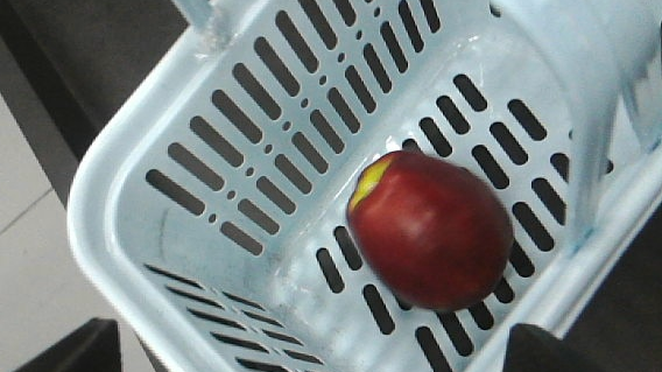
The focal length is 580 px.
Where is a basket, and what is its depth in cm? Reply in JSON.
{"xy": [515, 68], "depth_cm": 34.5}
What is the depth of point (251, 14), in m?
0.255
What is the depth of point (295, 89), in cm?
31.8
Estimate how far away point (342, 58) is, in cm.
32.5
